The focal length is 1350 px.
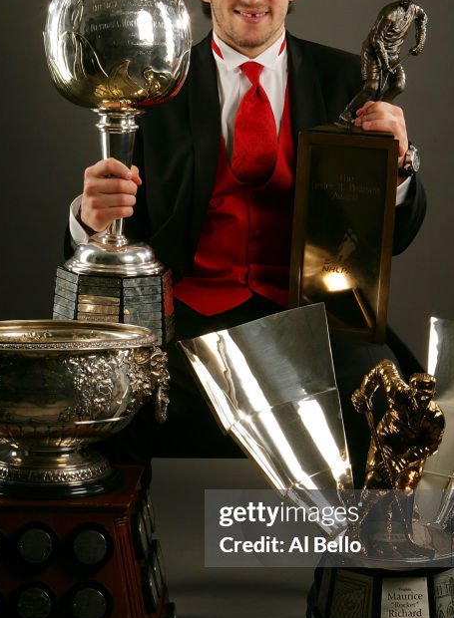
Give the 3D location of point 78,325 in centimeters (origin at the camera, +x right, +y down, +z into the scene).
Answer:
(-28, 3, 250)

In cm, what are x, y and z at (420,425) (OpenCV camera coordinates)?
(33, 20, 227)

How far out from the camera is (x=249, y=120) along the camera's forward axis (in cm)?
315

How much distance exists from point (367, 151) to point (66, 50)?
0.70m

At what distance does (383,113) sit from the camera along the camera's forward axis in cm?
288

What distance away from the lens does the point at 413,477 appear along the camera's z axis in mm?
2326

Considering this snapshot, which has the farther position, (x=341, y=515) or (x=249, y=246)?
(x=249, y=246)

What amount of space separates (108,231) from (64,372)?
0.57m

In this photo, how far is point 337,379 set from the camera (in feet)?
9.63

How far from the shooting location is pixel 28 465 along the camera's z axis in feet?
7.62

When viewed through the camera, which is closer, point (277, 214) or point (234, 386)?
point (234, 386)

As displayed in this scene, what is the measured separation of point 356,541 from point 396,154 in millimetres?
895

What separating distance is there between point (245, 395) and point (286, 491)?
20 cm

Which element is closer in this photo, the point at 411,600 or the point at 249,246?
the point at 411,600

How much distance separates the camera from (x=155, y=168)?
3.15 metres

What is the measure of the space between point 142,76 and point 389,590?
41.2 inches

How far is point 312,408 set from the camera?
258cm

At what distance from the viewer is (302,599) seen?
3.20 meters

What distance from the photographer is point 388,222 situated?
2878 mm

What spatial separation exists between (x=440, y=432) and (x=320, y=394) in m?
0.37

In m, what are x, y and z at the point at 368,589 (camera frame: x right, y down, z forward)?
(0.24, 0.48, 2.27)
